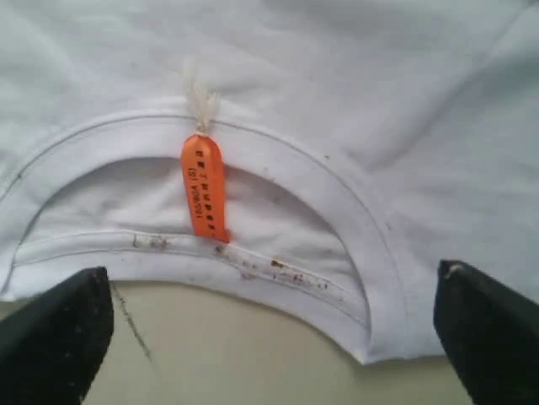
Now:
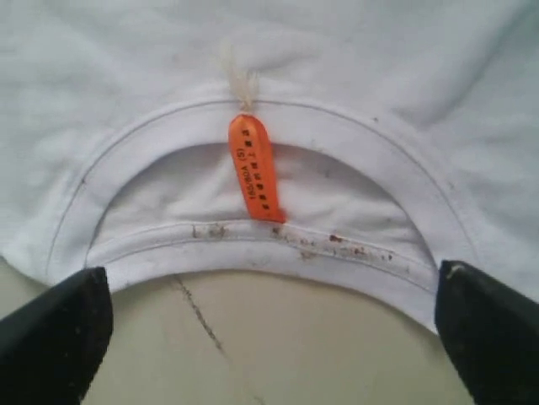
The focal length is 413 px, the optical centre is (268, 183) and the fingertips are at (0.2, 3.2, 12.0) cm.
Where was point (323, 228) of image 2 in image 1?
[266, 252]
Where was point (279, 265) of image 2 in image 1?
[218, 283]
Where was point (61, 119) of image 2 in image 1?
[1, 109]
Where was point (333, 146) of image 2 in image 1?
[285, 177]
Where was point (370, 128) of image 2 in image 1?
[321, 164]
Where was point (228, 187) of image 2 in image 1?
[175, 202]
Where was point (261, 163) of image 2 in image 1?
[212, 183]
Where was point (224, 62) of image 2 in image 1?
[185, 78]
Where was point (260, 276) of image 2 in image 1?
[196, 290]
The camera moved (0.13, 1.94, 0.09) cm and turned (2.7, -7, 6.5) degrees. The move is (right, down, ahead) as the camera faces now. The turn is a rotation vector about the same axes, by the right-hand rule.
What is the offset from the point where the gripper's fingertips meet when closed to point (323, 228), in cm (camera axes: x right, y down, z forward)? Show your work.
Same point in image 1: (266, 252)
Lens distortion: small
With the camera's turn undone = (266, 252) rotated by (-2.7, 7, -6.5) degrees = (326, 270)
Shift in y = 270 - 228 = 42 px
Pixels from centre = 270 - 183 = 87 px
Depth = (focal length * move down - pixels from centre * move ahead) / shift = (413 * 1.94 - 87 * 0.09) / 42 = (801.22 - 7.83) / 42 = 793.39 / 42 = 18.9 cm
Right of the camera = (x - centre x) * depth / focal length = (323 - 268) * 18.9 / 413 = 2.5 cm
Down from the camera = (y - centre y) * depth / focal length = (228 - 183) * 18.9 / 413 = 2.1 cm
Offset = (right, down, depth) - fingertips = (2.5, 2.1, 18.9) - (0.2, 3.2, 12.0) = (2.3, -1.1, 6.9) cm
Would the fingertips close on that exact spot? no
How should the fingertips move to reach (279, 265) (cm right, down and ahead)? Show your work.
Same point in image 1: (218, 283)
Lens distortion: small
With the camera's turn undone = (218, 283) rotated by (-2.7, 7, -6.5) degrees = (281, 305)
Shift in y = 305 - 265 = 40 px
Pixels from centre = 305 - 183 = 122 px
Depth = (focal length * move down - pixels from centre * move ahead) / shift = (413 * 1.94 - 122 * 0.09) / 40 = (801.22 - 10.98) / 40 = 790.24 / 40 = 19.8 cm
Right of the camera = (x - centre x) * depth / focal length = (279 - 268) * 19.8 / 413 = 0.5 cm
Down from the camera = (y - centre y) * depth / focal length = (265 - 183) * 19.8 / 413 = 3.9 cm
Offset = (right, down, depth) - fingertips = (0.5, 3.9, 19.8) - (0.2, 3.2, 12.0) = (0.3, 0.7, 7.8) cm
Would the fingertips close on that exact spot? no
